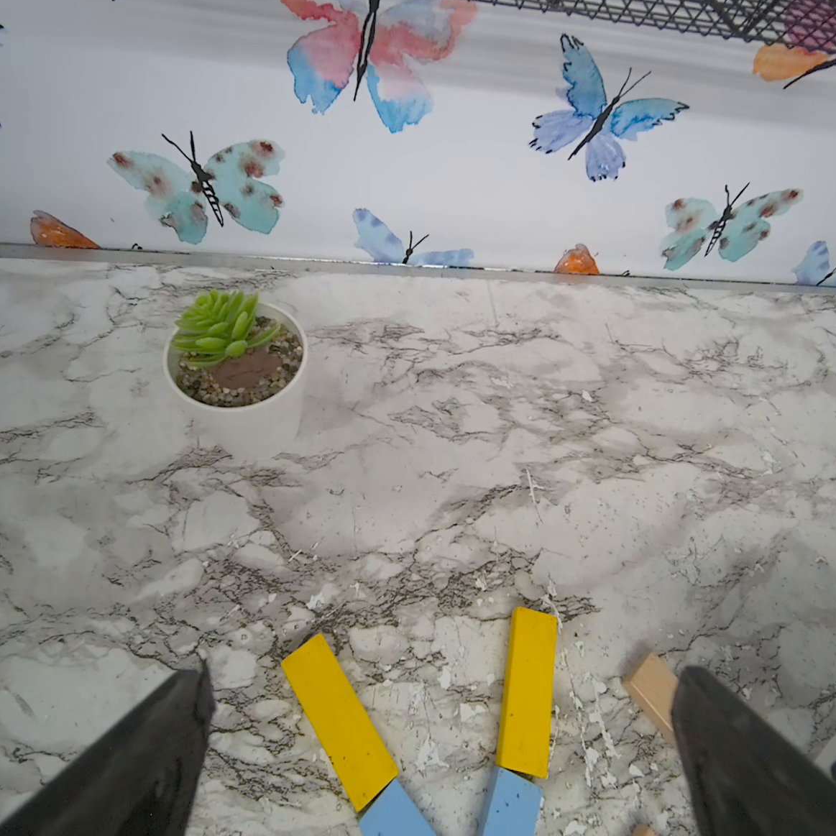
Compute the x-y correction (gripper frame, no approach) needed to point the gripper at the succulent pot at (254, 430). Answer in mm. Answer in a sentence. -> To center the succulent pot at (254, 430) on the tool axis, the gripper moves 123 millimeters to the left and 74 millimeters down.
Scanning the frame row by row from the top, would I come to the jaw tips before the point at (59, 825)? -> Yes.
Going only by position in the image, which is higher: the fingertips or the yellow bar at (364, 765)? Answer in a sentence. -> The fingertips are higher in the image.
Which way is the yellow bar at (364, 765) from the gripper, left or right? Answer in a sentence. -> With the gripper as reference, the yellow bar at (364, 765) sits to the left.
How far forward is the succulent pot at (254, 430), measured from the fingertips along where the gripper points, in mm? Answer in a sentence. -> Depth-wise, along the approach, the succulent pot at (254, 430) lies in front of the fingers by 233 millimeters.
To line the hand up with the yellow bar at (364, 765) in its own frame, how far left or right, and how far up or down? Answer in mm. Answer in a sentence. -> To center the yellow bar at (364, 765) on the tool axis, the gripper moves 39 millimeters to the left and 212 millimeters down.
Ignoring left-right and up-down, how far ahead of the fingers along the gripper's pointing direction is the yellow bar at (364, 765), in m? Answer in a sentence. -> Projected onto the approach axis, the distance from the fingertips to the yellow bar at (364, 765) comes to 0.103 meters.
